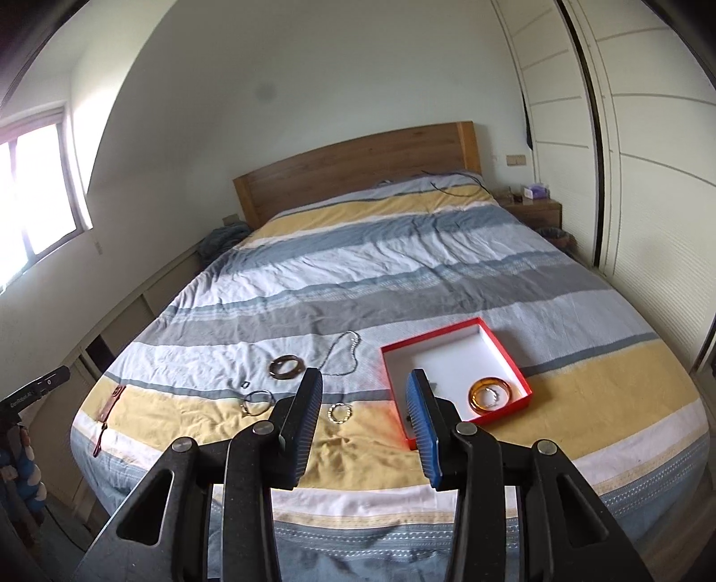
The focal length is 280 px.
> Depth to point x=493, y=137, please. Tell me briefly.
157.9 cm or so.
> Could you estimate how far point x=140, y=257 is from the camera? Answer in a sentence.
That's 139.5 cm.
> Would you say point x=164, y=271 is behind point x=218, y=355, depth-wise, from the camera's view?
Yep.
